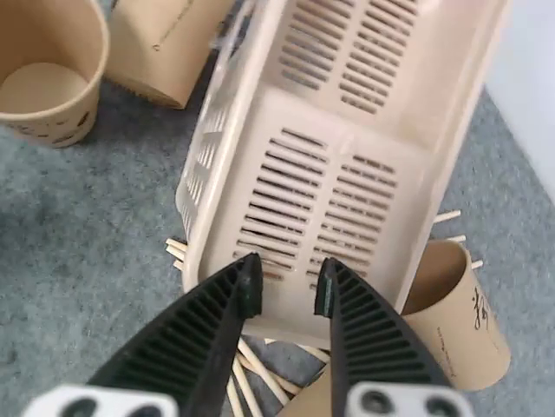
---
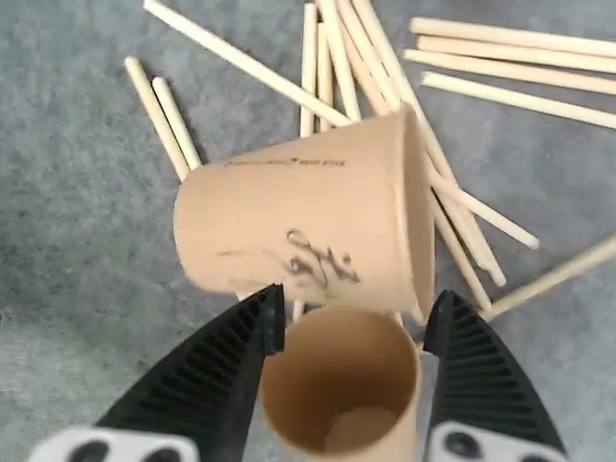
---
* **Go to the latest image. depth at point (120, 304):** 23.0 cm
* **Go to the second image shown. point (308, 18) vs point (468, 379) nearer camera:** Point (468, 379)
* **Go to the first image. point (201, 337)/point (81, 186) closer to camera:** Point (201, 337)
